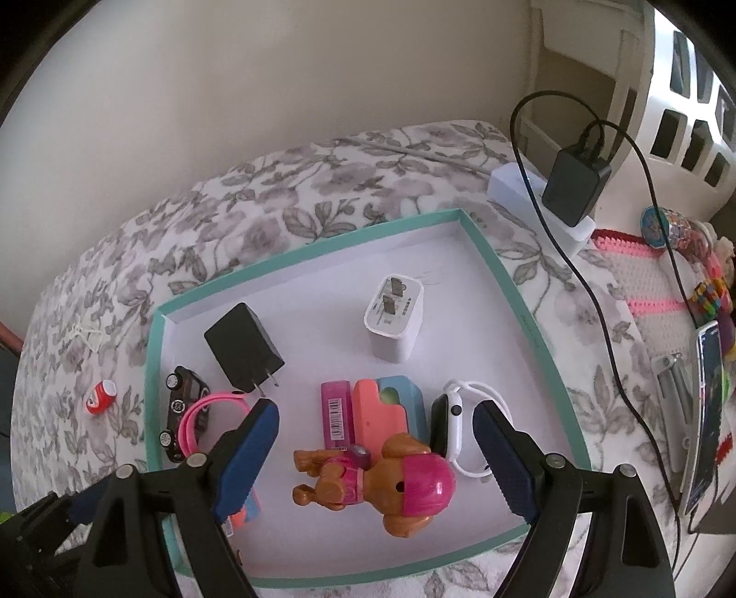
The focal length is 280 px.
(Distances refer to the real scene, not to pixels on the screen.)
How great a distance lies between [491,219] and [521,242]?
38 mm

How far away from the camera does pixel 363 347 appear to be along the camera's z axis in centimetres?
19.6

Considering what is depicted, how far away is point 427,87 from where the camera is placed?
1.066 feet

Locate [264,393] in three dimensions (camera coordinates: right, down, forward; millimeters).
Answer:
(-78, 49, 188)

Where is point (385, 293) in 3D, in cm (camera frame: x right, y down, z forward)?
(0.7, -1.8, 16.4)

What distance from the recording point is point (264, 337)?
0.183 m

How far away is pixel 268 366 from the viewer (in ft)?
0.590

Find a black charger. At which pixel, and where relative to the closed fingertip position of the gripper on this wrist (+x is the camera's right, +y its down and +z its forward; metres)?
[244,345], offset (-0.088, -0.022, 0.049)

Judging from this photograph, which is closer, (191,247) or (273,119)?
(191,247)

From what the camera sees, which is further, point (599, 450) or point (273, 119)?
point (273, 119)

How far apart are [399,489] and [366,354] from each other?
104mm

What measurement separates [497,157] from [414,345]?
0.285 m

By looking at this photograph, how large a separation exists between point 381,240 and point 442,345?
0.096 meters

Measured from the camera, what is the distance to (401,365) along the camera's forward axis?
187 millimetres

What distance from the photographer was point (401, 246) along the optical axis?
22.9 centimetres

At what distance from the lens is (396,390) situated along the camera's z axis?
160mm

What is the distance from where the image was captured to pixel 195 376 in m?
0.179

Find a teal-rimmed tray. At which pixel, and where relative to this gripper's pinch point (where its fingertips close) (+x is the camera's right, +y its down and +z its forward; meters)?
[483,244], offset (0.082, -0.097, 0.068)

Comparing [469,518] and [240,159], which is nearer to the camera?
[469,518]
